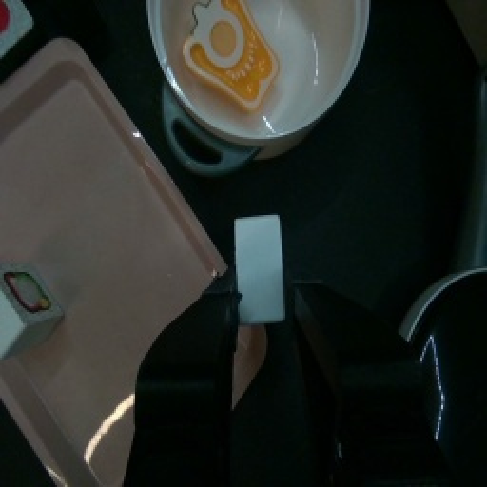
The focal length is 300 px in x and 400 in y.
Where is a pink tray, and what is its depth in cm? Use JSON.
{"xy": [96, 248], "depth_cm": 20.8}
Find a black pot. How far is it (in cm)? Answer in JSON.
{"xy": [459, 324], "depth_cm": 18.5}
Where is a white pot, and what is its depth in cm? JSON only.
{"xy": [318, 84], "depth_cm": 19.5}
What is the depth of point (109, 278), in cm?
20.6
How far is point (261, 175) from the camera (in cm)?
21.3
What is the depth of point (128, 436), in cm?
19.9
